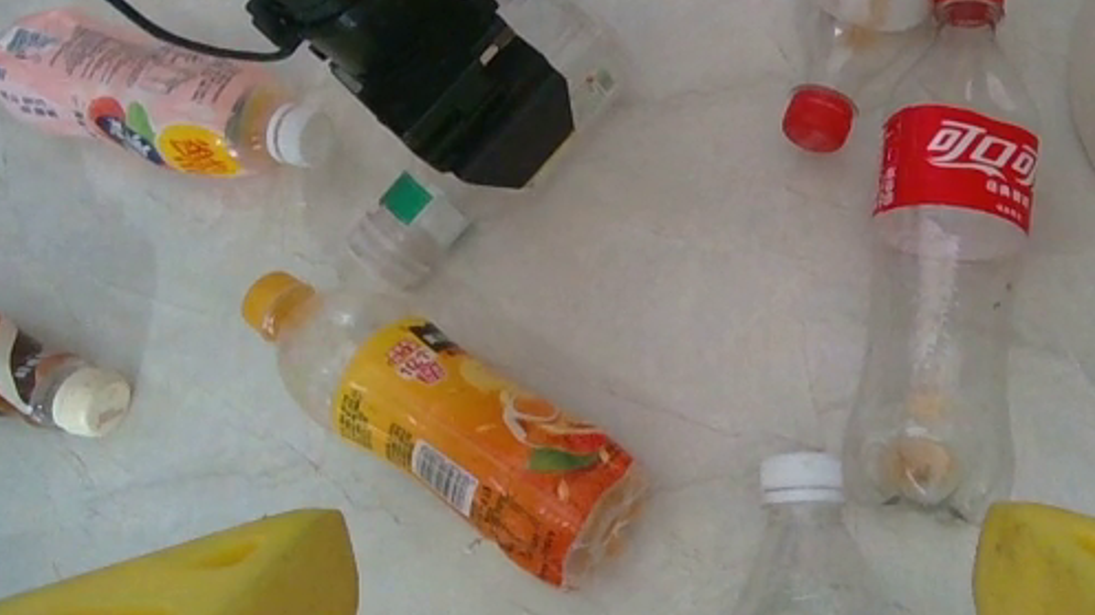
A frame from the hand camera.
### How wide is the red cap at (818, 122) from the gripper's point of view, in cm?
I'd estimate 3.0 centimetres.

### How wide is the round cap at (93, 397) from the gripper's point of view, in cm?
I'd estimate 3.2 centimetres.

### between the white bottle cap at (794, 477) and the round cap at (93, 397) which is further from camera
It's the round cap.

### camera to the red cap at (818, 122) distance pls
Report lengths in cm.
Maybe 38.6 centimetres.

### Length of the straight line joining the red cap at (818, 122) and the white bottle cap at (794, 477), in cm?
I'd say 15.4 centimetres.

